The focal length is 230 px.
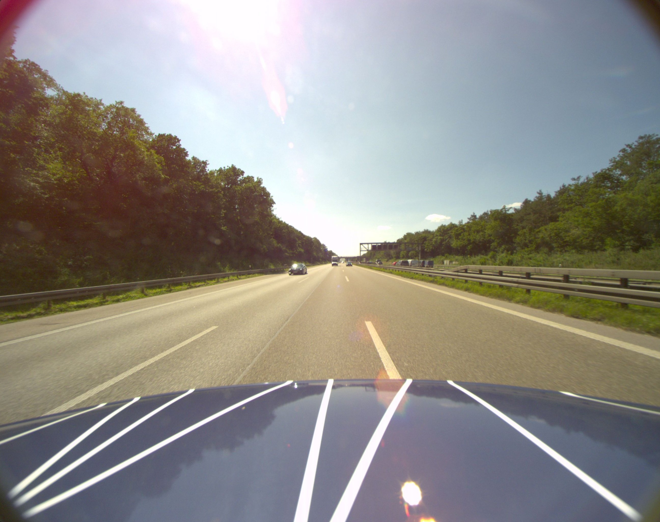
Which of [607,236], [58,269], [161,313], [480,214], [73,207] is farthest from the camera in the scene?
[480,214]

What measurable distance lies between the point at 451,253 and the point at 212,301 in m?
71.5

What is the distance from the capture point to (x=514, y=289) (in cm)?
802

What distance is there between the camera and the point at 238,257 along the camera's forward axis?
38.7 meters

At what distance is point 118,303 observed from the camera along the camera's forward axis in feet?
34.9

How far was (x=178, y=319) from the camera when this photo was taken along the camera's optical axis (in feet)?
23.9

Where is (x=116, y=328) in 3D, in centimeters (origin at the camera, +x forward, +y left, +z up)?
(629, 584, -177)

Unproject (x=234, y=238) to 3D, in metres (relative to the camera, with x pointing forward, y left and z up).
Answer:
(35.65, 14.91, 3.87)

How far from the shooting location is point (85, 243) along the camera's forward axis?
16006 millimetres

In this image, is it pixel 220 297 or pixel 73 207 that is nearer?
pixel 220 297

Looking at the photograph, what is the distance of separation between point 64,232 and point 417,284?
2444 cm

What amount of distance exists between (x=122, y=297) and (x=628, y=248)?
1873 inches

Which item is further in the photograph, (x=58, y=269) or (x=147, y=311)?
(x=58, y=269)

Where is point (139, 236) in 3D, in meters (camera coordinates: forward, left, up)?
(20.82, 17.20, 2.43)

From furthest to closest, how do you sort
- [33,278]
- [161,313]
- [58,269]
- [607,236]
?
[607,236]
[58,269]
[33,278]
[161,313]

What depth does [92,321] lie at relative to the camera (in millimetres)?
7371

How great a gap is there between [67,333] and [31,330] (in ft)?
4.97

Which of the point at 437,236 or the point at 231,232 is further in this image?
the point at 437,236

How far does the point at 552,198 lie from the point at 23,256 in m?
71.2

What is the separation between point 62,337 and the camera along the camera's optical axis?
574 centimetres

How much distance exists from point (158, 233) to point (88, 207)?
5.18 m

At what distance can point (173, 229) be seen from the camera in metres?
24.8

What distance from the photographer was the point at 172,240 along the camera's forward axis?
2484 cm
